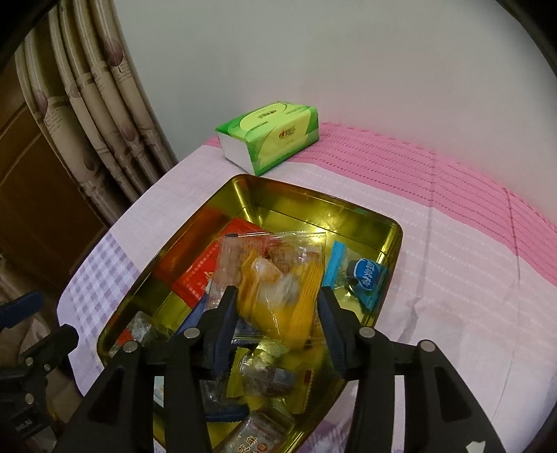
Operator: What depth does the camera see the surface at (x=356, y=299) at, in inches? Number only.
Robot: 6.6
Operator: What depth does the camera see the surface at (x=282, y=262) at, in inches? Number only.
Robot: 6.8
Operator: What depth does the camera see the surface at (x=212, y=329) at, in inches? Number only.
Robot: 3.1
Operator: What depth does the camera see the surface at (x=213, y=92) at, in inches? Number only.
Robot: 17.9
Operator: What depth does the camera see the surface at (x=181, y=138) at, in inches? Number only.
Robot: 28.2
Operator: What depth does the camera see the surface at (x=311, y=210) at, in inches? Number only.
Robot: 8.1
